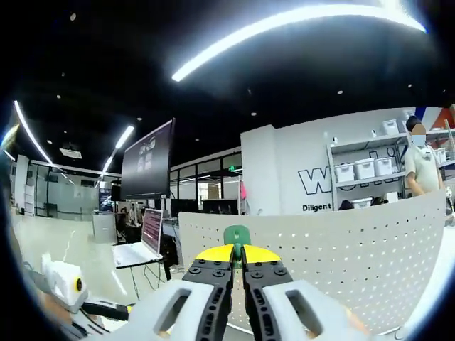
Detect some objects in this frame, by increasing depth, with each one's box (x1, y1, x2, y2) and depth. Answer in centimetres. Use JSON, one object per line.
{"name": "white laptop", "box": [112, 209, 163, 269], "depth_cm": 63.8}
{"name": "large black monitor", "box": [121, 119, 175, 200], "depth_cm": 65.4}
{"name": "white storage bin", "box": [335, 163, 354, 183], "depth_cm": 165.4}
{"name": "black computer monitor", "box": [171, 199, 199, 217], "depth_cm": 275.6}
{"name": "black computer monitor", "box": [203, 200, 238, 215], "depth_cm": 319.4}

